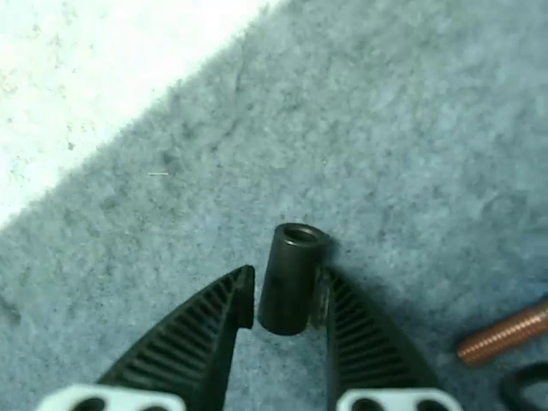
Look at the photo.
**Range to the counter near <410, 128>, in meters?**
0.113 meters

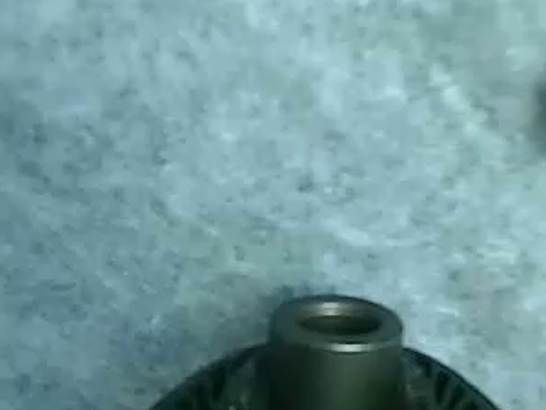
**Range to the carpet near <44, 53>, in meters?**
0.120 meters

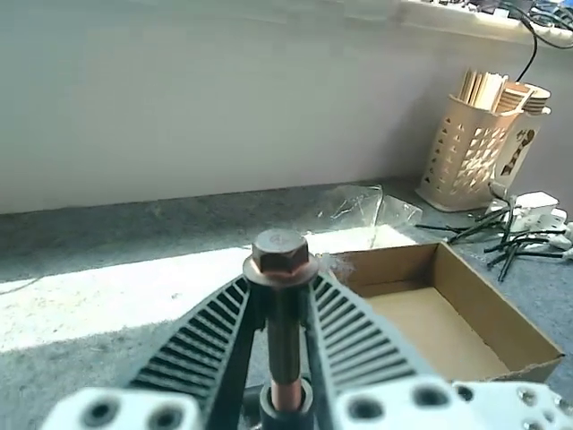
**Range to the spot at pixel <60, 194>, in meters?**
0.448 meters

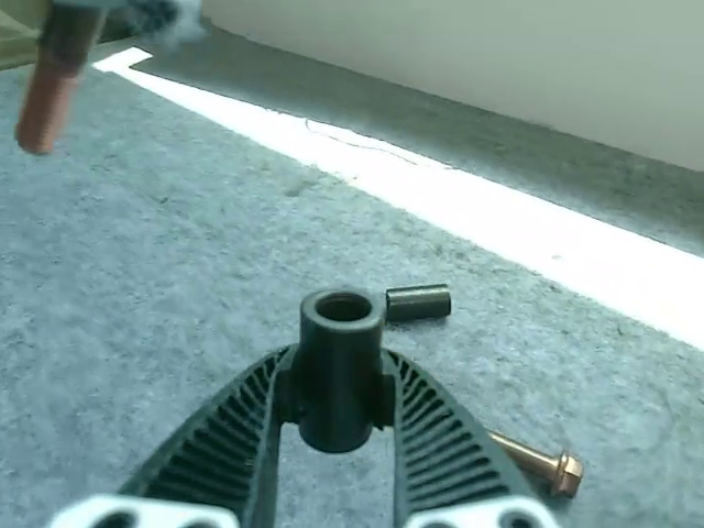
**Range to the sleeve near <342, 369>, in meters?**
0.101 meters

